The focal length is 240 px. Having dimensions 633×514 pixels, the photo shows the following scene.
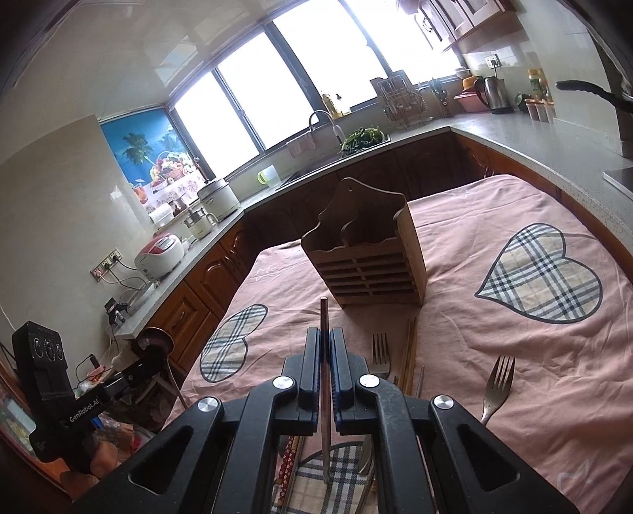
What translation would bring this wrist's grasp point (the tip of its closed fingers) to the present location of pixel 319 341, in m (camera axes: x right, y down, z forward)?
(-0.002, -0.005, -0.022)

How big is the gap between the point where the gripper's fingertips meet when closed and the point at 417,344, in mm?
197

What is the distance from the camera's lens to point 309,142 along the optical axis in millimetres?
1718

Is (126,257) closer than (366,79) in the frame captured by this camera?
Yes

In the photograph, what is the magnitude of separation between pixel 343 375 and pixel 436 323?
0.827 feet

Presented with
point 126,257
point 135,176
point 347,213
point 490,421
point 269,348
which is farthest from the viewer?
point 135,176

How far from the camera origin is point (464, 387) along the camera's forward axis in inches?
7.92

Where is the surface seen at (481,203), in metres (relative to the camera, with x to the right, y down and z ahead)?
(0.345, -0.148, 0.431)

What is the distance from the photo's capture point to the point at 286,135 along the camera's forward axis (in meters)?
1.93

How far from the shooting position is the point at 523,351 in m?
0.18

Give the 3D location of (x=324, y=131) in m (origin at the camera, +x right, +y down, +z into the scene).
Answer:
(0.018, -1.062, 1.643)

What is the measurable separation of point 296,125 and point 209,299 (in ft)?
5.31

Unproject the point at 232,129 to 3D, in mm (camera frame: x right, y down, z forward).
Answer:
(-861, -1378, 1958)

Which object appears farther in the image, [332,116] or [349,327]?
[332,116]

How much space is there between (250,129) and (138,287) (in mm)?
1660

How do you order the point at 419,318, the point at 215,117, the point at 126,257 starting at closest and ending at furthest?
the point at 419,318 < the point at 126,257 < the point at 215,117

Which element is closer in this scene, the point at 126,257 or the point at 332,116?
the point at 126,257

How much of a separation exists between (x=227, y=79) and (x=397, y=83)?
1.57 m

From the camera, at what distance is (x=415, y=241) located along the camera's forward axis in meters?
0.32

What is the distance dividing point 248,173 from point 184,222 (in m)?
0.82

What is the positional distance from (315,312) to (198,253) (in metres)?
1.06

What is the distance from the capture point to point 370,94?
154.1 centimetres

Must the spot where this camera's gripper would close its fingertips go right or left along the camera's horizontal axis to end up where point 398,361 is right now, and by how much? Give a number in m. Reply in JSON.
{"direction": "right", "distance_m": 0.092}

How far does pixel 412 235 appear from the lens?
0.31 meters

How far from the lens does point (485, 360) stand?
0.21m

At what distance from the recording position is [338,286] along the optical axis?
37.5 cm

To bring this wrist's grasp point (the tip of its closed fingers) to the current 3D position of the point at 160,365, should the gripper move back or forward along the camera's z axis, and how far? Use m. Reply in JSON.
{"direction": "forward", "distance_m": 0.040}
